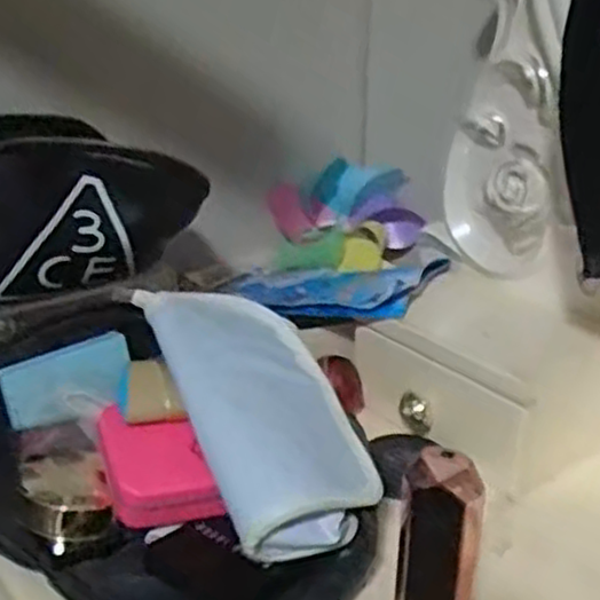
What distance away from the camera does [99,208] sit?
1.935ft

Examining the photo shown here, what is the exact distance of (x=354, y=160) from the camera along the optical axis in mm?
889

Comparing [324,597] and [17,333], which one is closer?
[324,597]

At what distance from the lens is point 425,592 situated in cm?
45.1

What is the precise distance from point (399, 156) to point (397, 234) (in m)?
0.107

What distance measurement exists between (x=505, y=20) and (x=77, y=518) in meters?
0.482

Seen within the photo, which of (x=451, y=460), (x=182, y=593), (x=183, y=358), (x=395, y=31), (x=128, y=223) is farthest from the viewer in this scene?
(x=395, y=31)

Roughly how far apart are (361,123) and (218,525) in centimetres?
50.1

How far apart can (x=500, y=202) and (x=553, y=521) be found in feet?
0.839

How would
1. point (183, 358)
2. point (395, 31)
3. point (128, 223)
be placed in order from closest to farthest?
point (183, 358) → point (128, 223) → point (395, 31)

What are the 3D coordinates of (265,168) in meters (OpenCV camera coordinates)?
(-0.034, -0.129, 0.829)

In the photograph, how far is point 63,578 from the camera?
50.0 centimetres

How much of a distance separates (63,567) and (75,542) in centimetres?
2.6

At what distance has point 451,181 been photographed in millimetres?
731

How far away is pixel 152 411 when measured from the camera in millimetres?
547

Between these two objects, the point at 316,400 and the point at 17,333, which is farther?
the point at 17,333

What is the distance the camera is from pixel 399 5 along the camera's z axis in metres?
0.856

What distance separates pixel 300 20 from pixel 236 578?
539 millimetres

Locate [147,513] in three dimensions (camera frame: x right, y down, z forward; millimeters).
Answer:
(-95, 133, 518)

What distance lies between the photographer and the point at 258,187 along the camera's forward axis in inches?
32.68

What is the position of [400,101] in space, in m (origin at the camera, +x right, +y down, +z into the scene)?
(0.107, -0.212, 0.901)

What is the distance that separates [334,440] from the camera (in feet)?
1.682

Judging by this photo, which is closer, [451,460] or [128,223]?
[451,460]
